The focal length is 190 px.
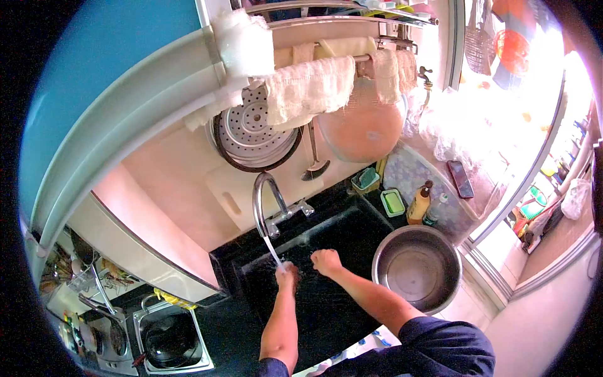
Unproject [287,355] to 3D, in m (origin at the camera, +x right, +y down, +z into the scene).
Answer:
(-0.057, 0.370, 0.304)

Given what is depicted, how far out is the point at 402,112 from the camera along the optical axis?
49.4 centimetres

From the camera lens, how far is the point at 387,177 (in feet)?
2.918

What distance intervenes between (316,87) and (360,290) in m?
0.496

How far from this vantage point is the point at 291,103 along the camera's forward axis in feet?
1.140

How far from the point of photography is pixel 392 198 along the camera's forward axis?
817 millimetres

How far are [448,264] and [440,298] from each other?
0.438 ft

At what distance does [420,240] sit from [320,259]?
1.252ft

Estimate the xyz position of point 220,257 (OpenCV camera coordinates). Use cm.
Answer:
(-39.0, 29.3, 70.9)

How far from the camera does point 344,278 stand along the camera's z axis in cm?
49.9

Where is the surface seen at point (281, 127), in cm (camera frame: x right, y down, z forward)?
(-7.0, -13.4, 41.0)

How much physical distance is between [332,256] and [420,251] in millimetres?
334

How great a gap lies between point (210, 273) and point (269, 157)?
1.617 ft

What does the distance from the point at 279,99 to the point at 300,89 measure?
0.043 meters

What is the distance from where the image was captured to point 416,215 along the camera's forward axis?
687 millimetres

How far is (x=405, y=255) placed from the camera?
2.042 ft

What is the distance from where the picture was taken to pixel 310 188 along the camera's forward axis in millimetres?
749

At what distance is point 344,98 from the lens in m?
0.393
